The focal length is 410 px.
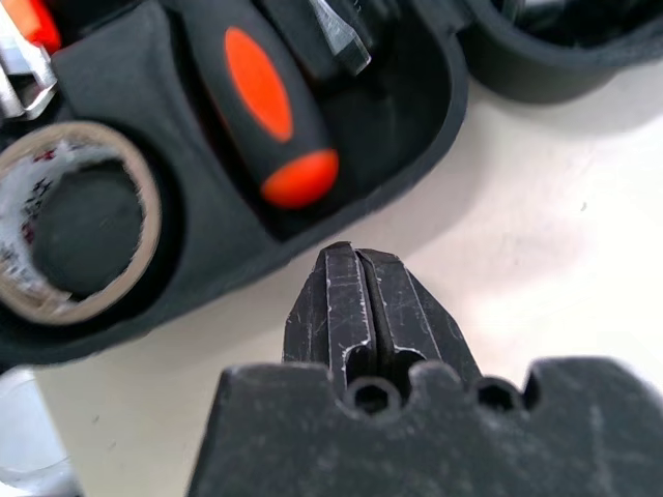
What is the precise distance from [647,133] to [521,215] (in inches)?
1.90

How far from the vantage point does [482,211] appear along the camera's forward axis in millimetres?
129

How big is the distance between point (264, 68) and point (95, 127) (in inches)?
2.02

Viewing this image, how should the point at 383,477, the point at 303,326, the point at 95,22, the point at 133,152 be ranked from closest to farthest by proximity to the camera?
1. the point at 383,477
2. the point at 303,326
3. the point at 133,152
4. the point at 95,22

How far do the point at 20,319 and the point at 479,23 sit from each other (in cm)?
15.4

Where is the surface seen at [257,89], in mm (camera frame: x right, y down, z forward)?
(-20, -44, 115)

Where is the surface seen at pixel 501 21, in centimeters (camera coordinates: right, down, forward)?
(4.7, -6.1, 11.1)

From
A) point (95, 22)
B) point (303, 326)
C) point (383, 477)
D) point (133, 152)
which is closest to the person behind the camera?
point (383, 477)

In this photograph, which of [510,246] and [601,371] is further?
[510,246]

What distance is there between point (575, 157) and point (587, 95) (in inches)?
0.84

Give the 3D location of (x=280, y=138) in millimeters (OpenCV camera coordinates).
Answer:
(-13, -30, 113)

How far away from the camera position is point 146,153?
0.388ft

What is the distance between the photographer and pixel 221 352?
12.4 centimetres

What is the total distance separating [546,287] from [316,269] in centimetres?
7.7

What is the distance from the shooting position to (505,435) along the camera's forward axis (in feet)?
0.148

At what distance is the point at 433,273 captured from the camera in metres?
0.127

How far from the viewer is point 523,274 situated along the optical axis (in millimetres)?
126

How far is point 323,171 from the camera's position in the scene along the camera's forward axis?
0.376 feet

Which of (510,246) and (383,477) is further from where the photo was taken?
(510,246)

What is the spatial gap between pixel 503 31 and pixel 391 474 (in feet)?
0.375

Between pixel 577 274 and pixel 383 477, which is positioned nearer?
pixel 383 477

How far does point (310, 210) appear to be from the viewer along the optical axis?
0.413ft

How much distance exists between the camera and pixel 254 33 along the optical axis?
119mm
